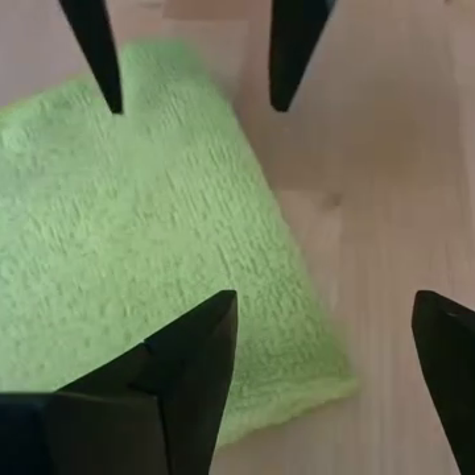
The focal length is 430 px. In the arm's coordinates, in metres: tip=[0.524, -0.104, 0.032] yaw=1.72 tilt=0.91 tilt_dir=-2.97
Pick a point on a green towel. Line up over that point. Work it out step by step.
Green towel: pixel (63, 218)
Where the gripper would land: (322, 350)
Error right in the picture ≈ -0.094 m
Error up in the picture ≈ 0.049 m
Picture right, in the arm's axes = (cos(yaw), sin(yaw)) = (cos(1.72), sin(1.72)) = (-0.149, 0.989)
Picture up, in the arm's axes = (-sin(yaw), cos(yaw)) = (-0.989, -0.149)
Move = error right × picture right + error up × picture up = -0.094 × (-0.149, 0.989) + 0.049 × (-0.989, -0.149) = (-0.034, -0.100) m
Goal = tip + move = (0.524, -0.104) + (-0.034, -0.100) = (0.490, -0.204) m
Length of the move = √((-0.034)² + (-0.100)²) = 0.106 m
Lined up already (within 0.02 m)? 0.106 ≥ 0.02, so no
